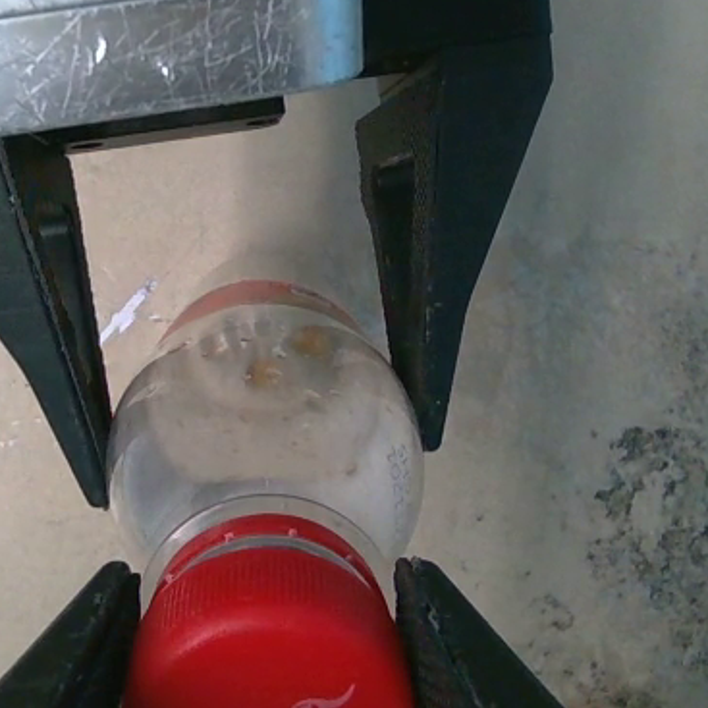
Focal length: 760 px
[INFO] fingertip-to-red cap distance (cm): 1.9
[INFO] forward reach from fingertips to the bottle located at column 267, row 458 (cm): 2.9
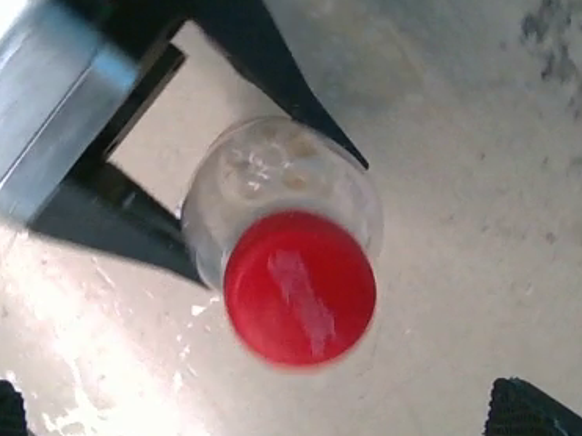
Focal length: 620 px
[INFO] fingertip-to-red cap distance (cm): 3.7
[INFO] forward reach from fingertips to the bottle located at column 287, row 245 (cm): 3.9
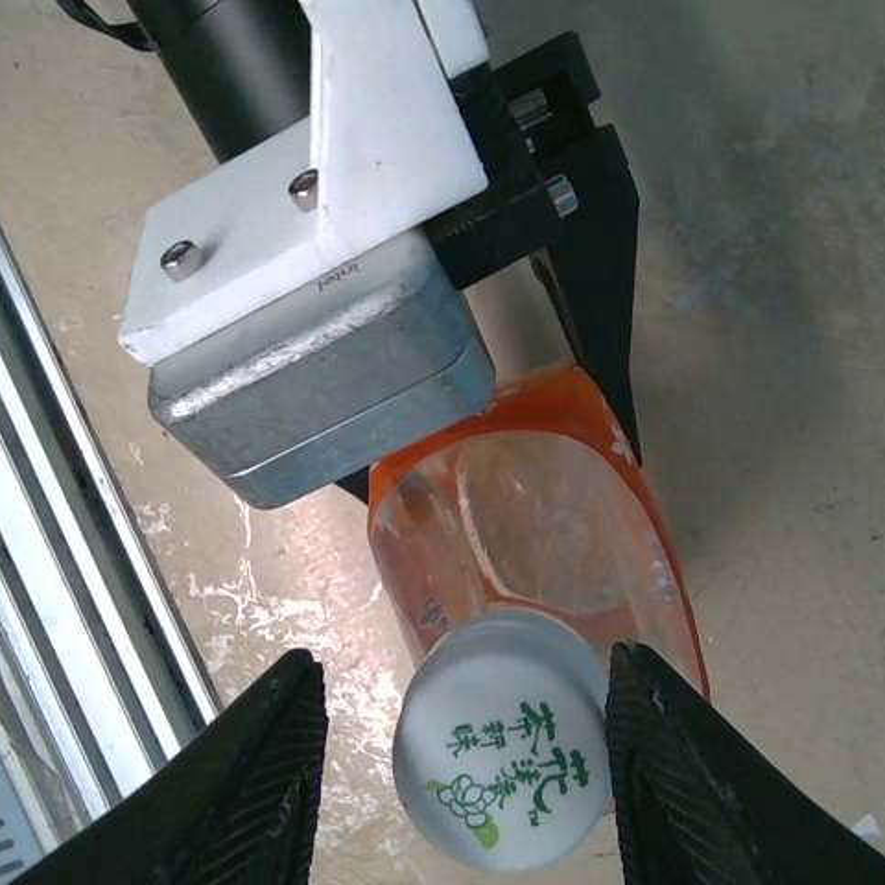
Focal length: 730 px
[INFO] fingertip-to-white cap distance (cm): 1.5
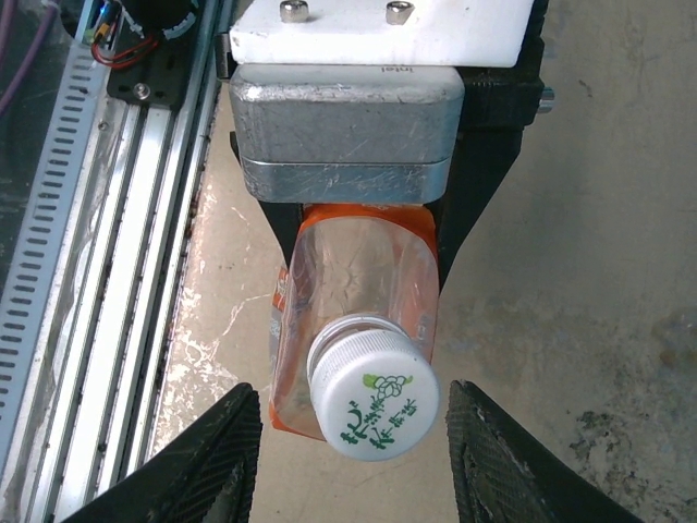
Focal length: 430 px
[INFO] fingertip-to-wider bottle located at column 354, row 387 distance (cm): 0.4
